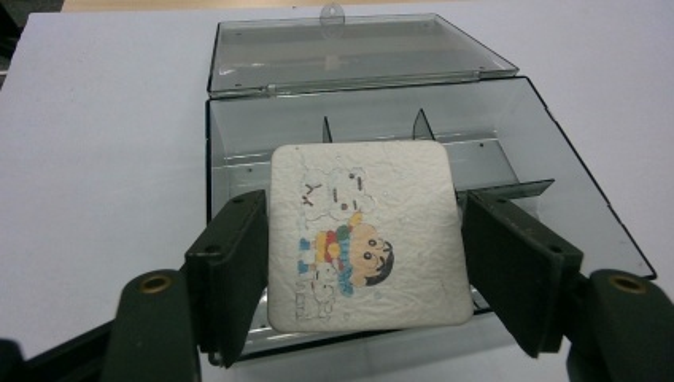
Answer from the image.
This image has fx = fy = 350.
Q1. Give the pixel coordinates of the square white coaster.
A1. (366, 231)

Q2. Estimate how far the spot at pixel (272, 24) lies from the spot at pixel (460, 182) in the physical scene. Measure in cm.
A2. 19.0

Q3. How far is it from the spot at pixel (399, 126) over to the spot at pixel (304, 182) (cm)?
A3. 13.4

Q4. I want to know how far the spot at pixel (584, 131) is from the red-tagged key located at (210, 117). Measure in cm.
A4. red-tagged key not found

